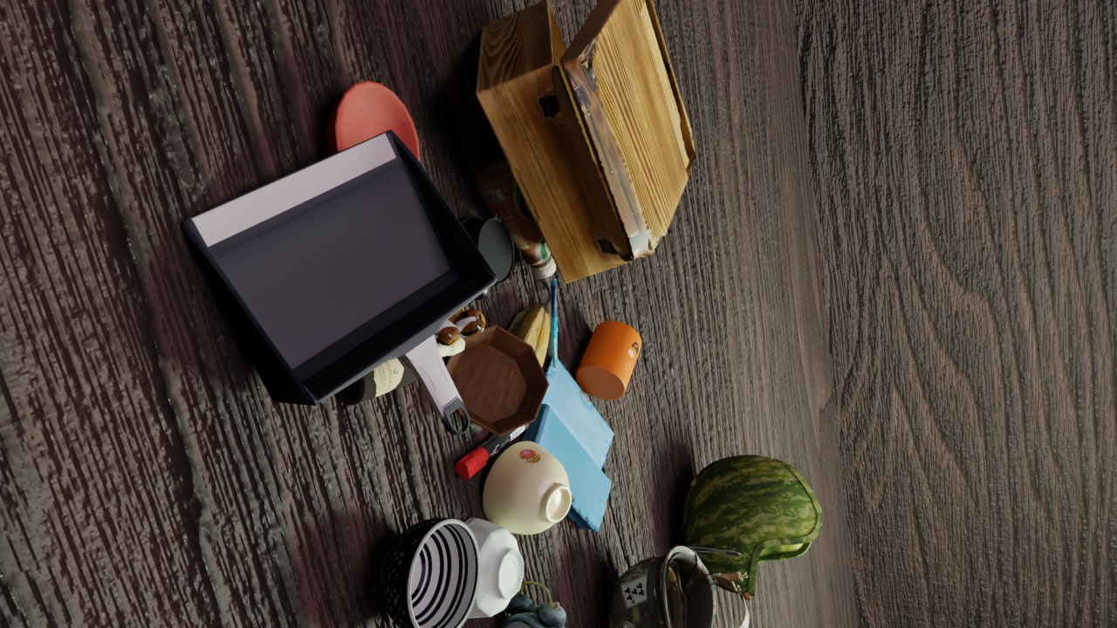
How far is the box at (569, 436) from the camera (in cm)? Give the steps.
Edges: (559, 362), (597, 531)
Actual size ≈ 25.2 cm
Size in pixels = sqrt((597 - 559)^2 + (531 - 362)^2) = 173 px
Focal length ≈ 800 px
Distance = focal length * actual size / size in pixels = 800 * 25.2 / 173 = 116.5 cm
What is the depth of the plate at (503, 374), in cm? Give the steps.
Edges: (479, 332), (522, 426)
Actual size ≈ 12.2 cm
Size in pixels = sqrt((522 - 479)^2 + (426 - 332)^2) = 103 px
Distance = focal length * actual size / size in pixels = 800 * 12.2 / 103 = 94.8 cm
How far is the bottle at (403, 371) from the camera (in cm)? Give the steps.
Edges: (336, 398), (464, 345)
Actual size ≈ 14.6 cm
Size in pixels = sqrt((464 - 336)^2 + (398 - 345)^2) = 139 px
Distance = focal length * actual size / size in pixels = 800 * 14.6 / 139 = 84.0 cm
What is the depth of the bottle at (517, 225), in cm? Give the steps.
Edges: (489, 165), (546, 281)
Actual size ≈ 16.6 cm
Size in pixels = sqrt((546 - 489)^2 + (281 - 165)^2) = 129 px
Distance = focal length * actual size / size in pixels = 800 * 16.6 / 129 = 102.9 cm
